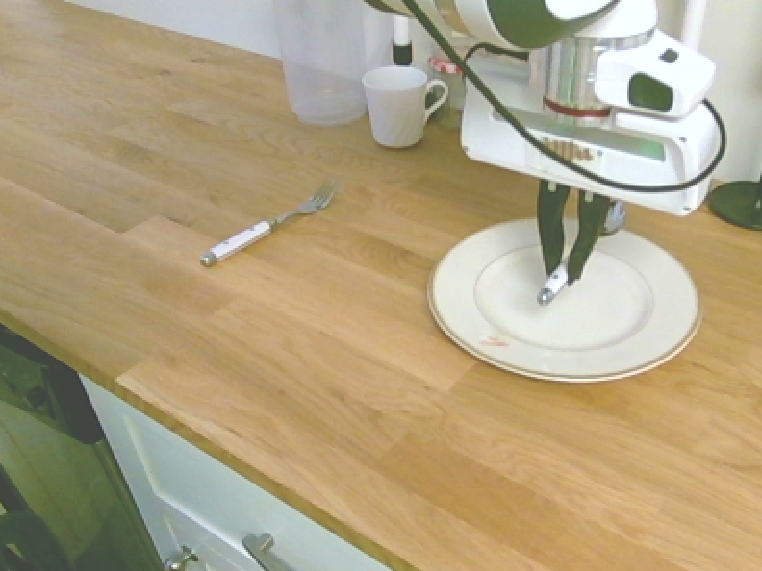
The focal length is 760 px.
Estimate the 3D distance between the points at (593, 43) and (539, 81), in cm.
5.0
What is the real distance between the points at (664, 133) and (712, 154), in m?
0.052
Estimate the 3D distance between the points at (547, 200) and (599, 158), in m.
0.067
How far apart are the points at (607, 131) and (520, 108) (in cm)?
7.1
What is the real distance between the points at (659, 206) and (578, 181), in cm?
6.5
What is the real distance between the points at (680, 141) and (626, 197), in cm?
6.6
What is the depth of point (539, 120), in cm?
57.5
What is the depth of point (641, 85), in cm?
49.9
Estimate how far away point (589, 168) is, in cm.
57.1
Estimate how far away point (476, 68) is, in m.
0.594
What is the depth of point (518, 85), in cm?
56.6
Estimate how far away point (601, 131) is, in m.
0.553
